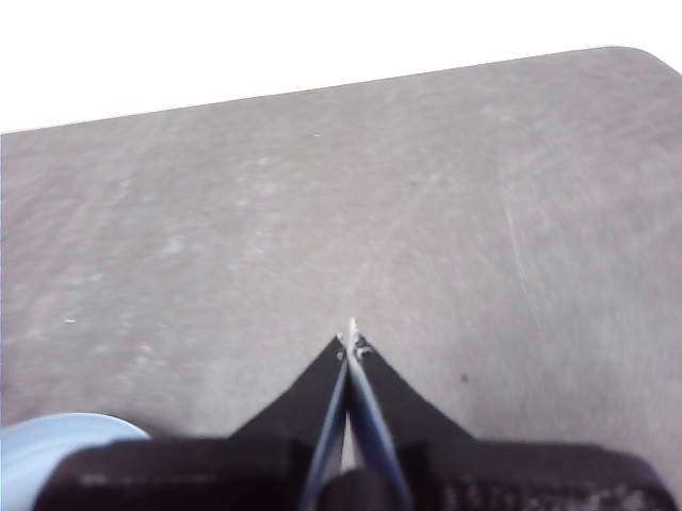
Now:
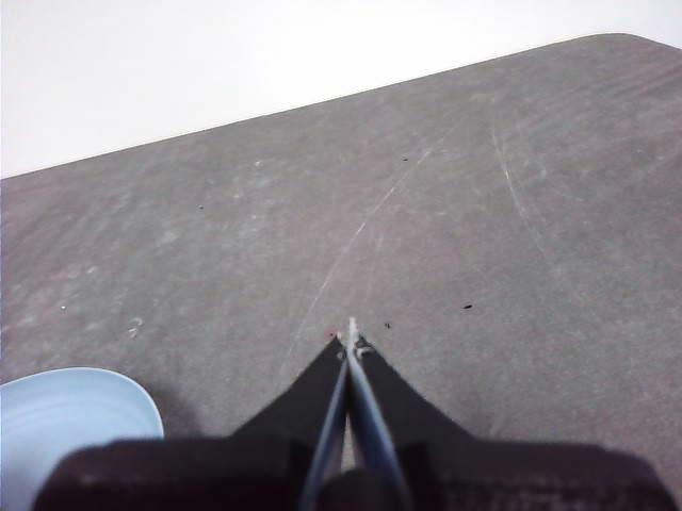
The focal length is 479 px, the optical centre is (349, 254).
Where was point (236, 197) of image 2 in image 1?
[241, 204]
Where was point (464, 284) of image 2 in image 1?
[462, 352]
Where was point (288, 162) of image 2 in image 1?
[293, 166]
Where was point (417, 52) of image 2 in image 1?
[431, 46]
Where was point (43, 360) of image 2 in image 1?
[53, 384]
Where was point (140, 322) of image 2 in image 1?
[148, 350]
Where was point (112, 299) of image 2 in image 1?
[119, 317]
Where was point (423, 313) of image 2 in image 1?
[423, 380]
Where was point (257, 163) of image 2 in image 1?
[262, 161]
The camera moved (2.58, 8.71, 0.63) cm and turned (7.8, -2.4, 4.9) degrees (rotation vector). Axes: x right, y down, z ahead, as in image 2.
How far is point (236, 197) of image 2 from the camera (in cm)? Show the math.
Same point in image 1: (241, 204)
Lens distortion: small
With the camera's turn undone = (241, 204) rotated by (-7.8, 2.4, -4.9) degrees = (261, 278)
Disparity in y = 278 - 197 = 81 px
Pixels from centre = 278 - 254 = 24 px
Depth = (focal length · move down - pixels from centre · move ahead) / disparity = (479 · 8.71 - 24 · 0.63) / 81 = (4172.09 - 15.12) / 81 = 4156.97 / 81 = 51.3 cm
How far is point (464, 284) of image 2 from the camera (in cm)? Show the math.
Same point in image 1: (462, 352)
Lens distortion: small
With the camera's turn undone = (462, 352) rotated by (-7.8, 2.4, -4.9) degrees = (499, 412)
Disparity in y = 412 - 284 = 128 px
Pixels from centre = 412 - 254 = 158 px
Depth = (focal length · move down - pixels from centre · move ahead) / disparity = (479 · 8.71 - 158 · 0.63) / 128 = (4172.09 - 99.54) / 128 = 4072.55 / 128 = 31.8 cm
